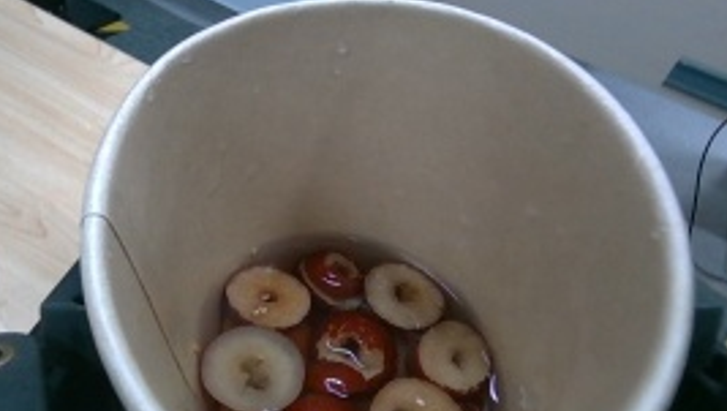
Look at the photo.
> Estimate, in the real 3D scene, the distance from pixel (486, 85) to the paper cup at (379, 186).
3.9 centimetres
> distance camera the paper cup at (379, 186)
13.1 centimetres
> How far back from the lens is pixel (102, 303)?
6.2 centimetres
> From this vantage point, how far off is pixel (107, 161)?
7.2 centimetres
